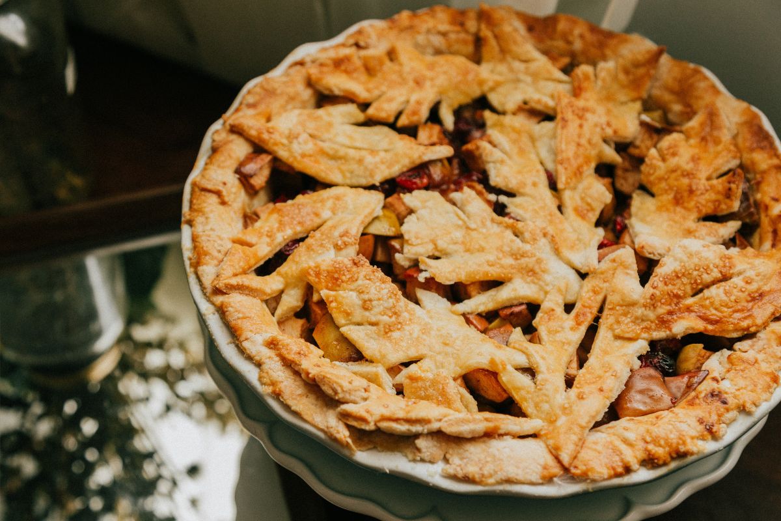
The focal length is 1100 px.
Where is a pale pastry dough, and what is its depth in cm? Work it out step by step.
Pixel: (338, 144)
Endpoints: (232, 127), (452, 154)
Apparent size = √((452 - 232)² + (154 - 127)²) = 222 px
True size ≈ 10.7 cm
Distance from the camera = focal length × true size / apparent size = 1100 × 10.7 / 222 = 53.0 cm
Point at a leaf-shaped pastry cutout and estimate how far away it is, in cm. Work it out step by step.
Pixel: (386, 403)
Endpoints: (264, 342), (531, 434)
Apparent size = √((531 - 264)² + (434 - 342)²) = 282 px
True size ≈ 11.3 cm
Distance from the camera = focal length × true size / apparent size = 1100 × 11.3 / 282 = 44.1 cm
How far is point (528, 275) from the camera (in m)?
0.49
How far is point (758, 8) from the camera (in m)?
0.60
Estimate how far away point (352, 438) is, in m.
0.44
